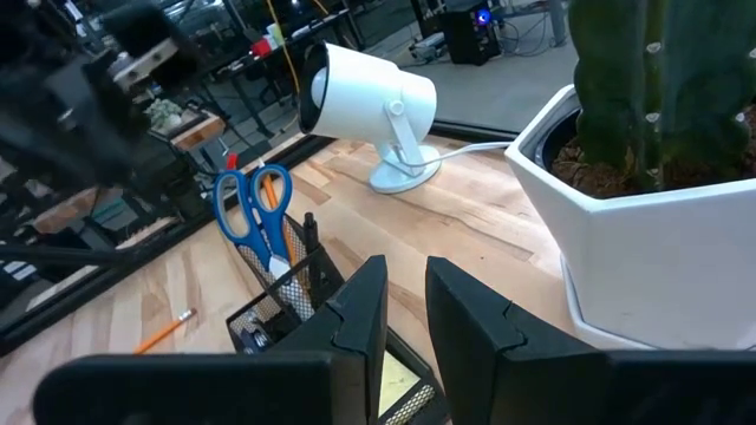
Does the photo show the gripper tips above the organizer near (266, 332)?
Yes.
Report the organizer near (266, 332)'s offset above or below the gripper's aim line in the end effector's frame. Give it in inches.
That's 6.2in down, gripper frame.
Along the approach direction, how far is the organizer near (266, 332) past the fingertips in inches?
6.8in from the fingertips.
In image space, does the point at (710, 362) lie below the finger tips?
Yes.
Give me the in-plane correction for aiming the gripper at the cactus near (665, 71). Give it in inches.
Move the gripper 4.0in to the right and 2.1in up.
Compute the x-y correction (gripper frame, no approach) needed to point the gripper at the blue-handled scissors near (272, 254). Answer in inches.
To center the blue-handled scissors near (272, 254) on the tool axis, the gripper moves 3.7in to the left and 3.5in down.
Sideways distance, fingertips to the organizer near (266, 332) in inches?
Close to 4.1in to the left.
